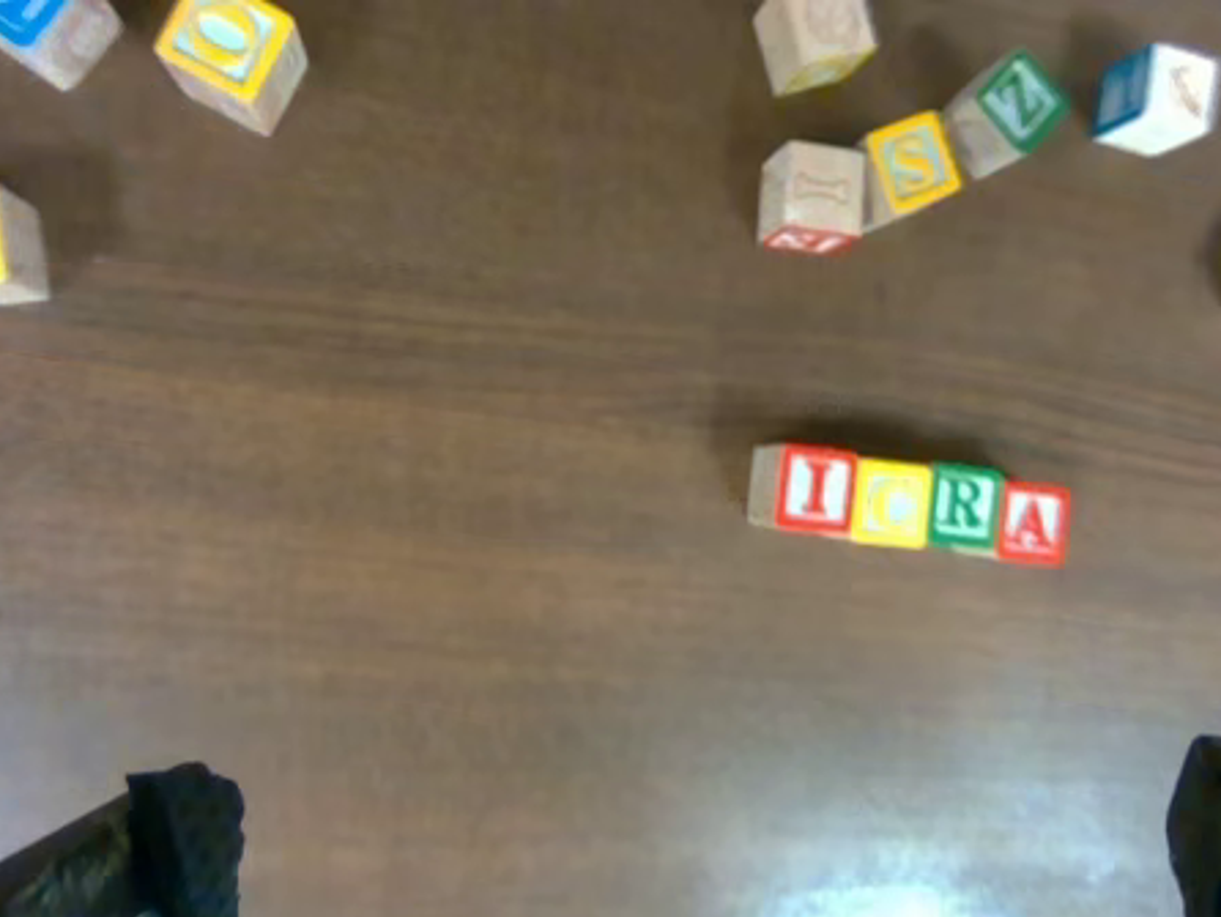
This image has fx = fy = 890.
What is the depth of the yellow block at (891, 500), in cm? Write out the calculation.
True size ≈ 3.1 cm
Edge pixels: (887, 547), (896, 462)
Size in the image = √((896 − 887)² + (547 − 462)²) = 85 px
Depth = focal length × true size ÷ size in the image = 890 × 3.1 ÷ 85 = 32.5 cm
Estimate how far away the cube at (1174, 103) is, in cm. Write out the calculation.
True size ≈ 4.5 cm
Edge pixels: (1101, 89), (1216, 112)
Size in the image = √((1216 − 1101)² + (112 − 89)²) = 117 px
Depth = focal length × true size ÷ size in the image = 890 × 4.5 ÷ 117 = 34.2 cm
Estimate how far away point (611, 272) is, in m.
0.329
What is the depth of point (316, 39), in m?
0.302
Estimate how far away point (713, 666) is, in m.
0.344
